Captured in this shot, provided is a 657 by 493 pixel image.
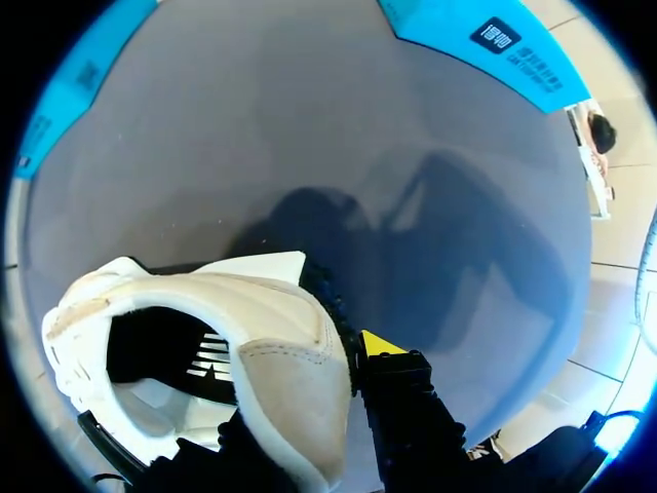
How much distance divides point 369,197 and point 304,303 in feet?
0.309

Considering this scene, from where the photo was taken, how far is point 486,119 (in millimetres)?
173

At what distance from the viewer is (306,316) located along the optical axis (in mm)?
81

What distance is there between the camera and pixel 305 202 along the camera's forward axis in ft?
0.467

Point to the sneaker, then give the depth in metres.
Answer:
(257, 339), 0.061 metres

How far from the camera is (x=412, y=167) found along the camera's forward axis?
6.16 inches

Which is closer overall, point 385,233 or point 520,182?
point 385,233

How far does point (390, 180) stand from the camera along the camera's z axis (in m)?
0.153

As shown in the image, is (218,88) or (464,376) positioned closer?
(218,88)

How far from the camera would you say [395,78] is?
0.149 metres

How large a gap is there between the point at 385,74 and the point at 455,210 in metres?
0.142

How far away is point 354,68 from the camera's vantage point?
14.0cm

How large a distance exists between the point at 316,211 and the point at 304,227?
1.4 cm

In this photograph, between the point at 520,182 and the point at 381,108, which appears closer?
the point at 381,108

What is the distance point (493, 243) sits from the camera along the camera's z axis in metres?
0.181

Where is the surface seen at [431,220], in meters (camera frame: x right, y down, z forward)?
(0.072, -0.026, 0.163)

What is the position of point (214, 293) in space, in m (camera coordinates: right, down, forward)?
(-0.050, 0.016, 0.072)

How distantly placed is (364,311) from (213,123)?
0.615ft
